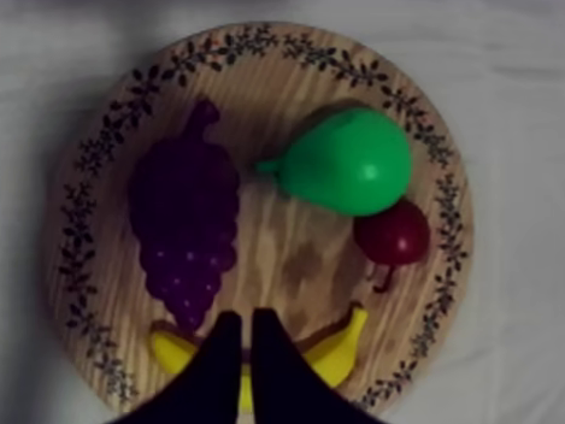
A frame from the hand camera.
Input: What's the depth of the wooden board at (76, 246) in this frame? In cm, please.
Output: approximately 25.7 cm
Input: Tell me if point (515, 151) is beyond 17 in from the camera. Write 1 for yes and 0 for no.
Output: 0
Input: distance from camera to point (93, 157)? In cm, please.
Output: approximately 25.3 cm
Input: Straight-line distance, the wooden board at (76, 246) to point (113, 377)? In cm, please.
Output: approximately 8.8 cm
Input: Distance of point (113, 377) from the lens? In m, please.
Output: approximately 0.271 m
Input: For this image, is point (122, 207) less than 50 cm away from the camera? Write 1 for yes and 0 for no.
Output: 1
